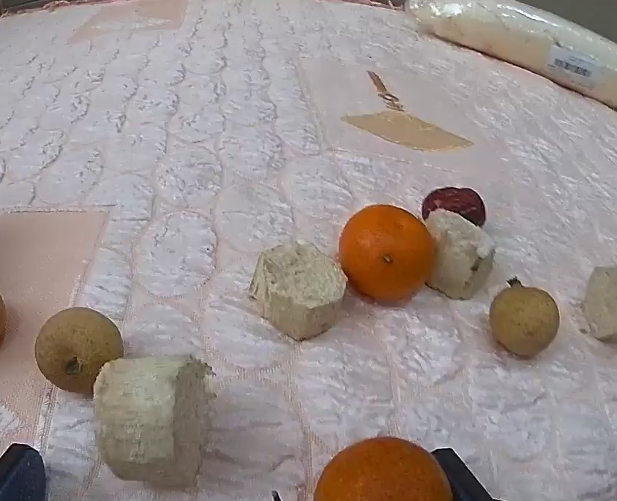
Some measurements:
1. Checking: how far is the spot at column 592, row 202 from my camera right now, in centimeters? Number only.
23.4
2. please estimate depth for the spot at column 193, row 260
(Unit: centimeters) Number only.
15.5
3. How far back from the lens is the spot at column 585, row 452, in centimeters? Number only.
12.0
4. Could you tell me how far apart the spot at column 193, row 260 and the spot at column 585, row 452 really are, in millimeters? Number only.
152
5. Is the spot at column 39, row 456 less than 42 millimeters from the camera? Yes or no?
no
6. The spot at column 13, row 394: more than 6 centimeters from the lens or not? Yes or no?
yes
